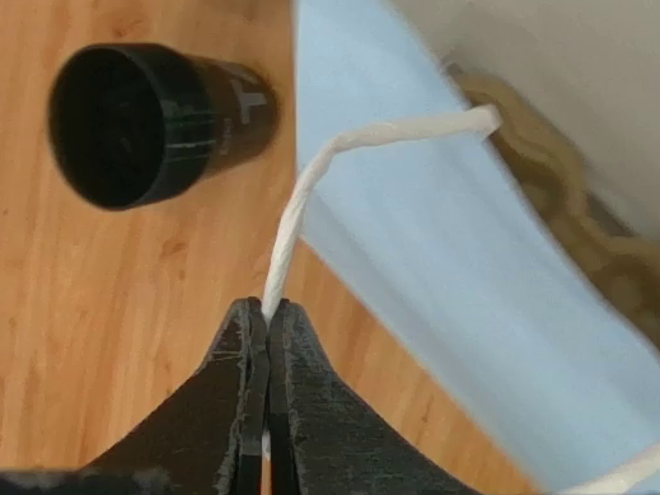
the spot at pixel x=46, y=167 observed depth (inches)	25
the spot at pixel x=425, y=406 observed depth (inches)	21
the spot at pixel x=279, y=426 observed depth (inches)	4
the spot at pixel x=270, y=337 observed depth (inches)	5
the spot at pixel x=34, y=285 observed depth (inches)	27
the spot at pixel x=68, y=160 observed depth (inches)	18
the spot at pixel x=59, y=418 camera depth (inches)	27
